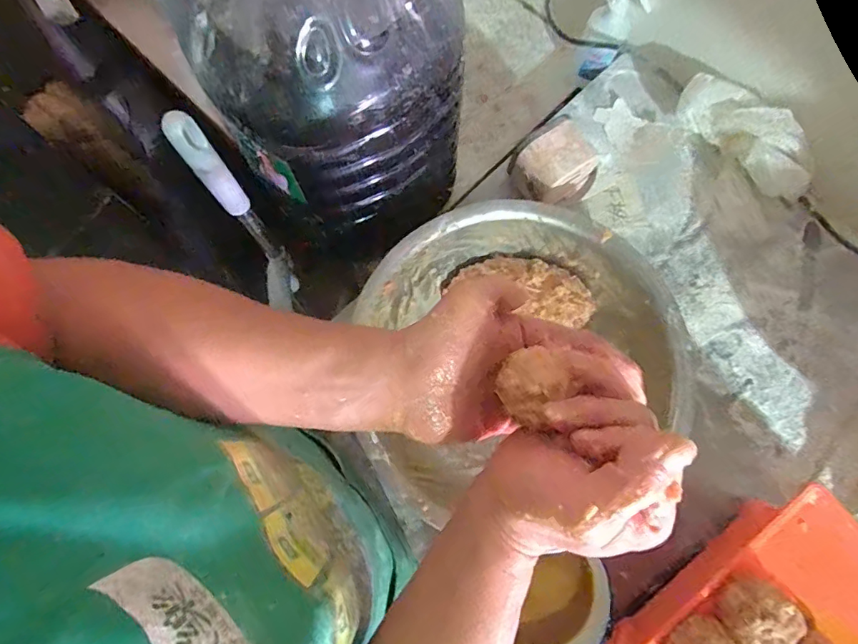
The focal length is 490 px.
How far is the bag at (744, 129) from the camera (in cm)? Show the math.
Edge pixels: (689, 81), (810, 185)
Physical span ≈ 20.6 cm
Span in pixels = sqrt((810 - 689)^2 + (185 - 81)^2) = 160 px
Depth = focal length * physical span / span in pixels = 490 * 20.6 / 160 = 63.1 cm
